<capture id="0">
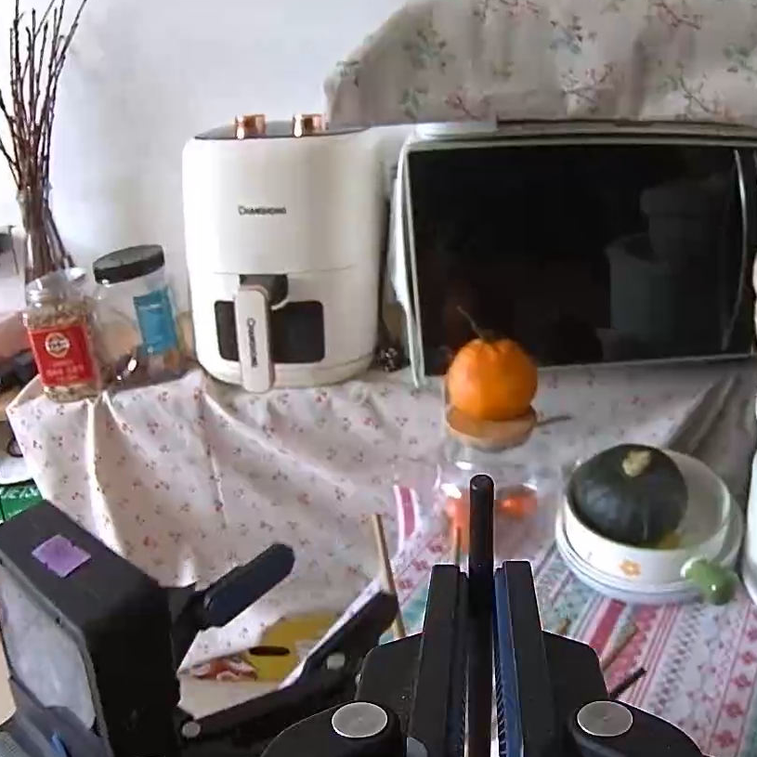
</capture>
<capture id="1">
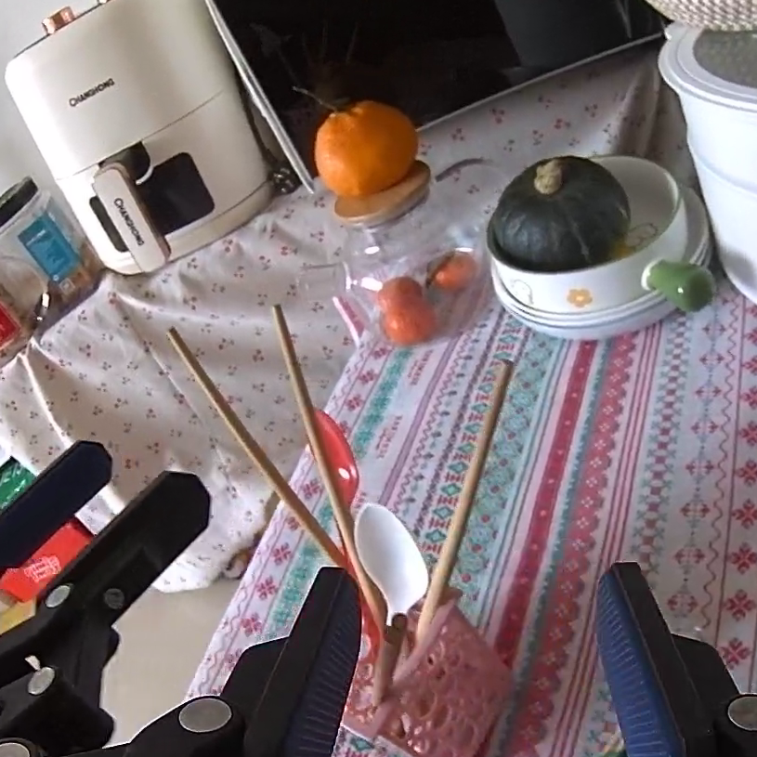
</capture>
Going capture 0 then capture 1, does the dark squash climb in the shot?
yes
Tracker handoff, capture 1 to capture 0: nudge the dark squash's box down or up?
down
